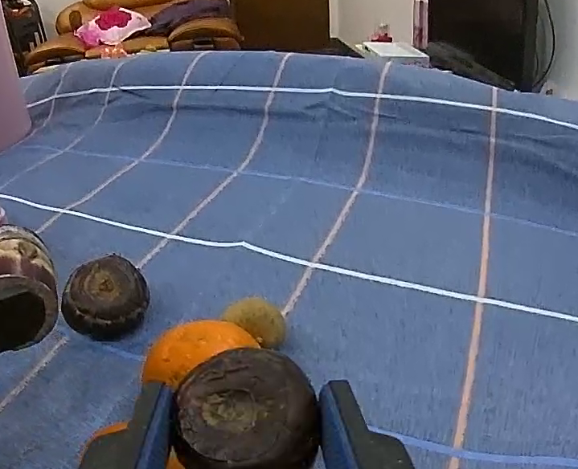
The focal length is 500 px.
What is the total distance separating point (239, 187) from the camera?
33.7 centimetres

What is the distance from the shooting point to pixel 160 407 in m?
0.103

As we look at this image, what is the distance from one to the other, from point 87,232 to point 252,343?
0.554ft

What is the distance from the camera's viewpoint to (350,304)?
234 millimetres

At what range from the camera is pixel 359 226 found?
0.961ft

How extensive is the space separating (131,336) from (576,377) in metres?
0.203

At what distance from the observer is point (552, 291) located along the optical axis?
236mm

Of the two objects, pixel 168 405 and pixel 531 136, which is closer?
pixel 168 405

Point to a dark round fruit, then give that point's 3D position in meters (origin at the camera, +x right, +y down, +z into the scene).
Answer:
(246, 428), at (-0.009, 0.044, 0.107)

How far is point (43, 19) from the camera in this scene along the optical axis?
367.2cm

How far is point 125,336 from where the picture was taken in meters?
0.215

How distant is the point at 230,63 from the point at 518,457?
383 mm

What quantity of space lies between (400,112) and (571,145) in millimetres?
131

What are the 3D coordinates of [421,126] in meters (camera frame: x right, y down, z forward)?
(0.098, -0.080, 0.349)

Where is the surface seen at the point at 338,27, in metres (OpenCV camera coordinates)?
(0.470, -1.871, 4.190)

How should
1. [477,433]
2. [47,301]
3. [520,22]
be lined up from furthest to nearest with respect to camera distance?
1. [520,22]
2. [477,433]
3. [47,301]

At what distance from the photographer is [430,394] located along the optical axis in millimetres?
185

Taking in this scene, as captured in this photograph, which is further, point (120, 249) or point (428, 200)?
point (428, 200)
